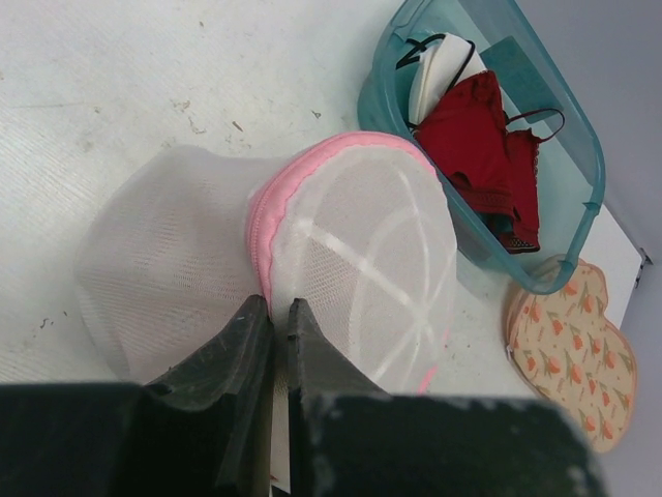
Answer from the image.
- Which is further off, the point at (402,167) or the point at (644,478)?
- the point at (644,478)
- Is it the point at (431,141) or the point at (598,383) that's farther from the camera?
- the point at (598,383)
- Give me the depth of the point at (535,39).
- 546 mm
- What's the range from the camera to the point at (336,71)?
- 489 mm
- How far do you reckon the point at (598,383) is from the point at (431,141)?
- 481 mm
- For this image, is the point at (198,106) less than 200 mm away from the camera? (Y/N)
- N
- The point at (198,106) from the point at (644,478), distance?
- 800 mm
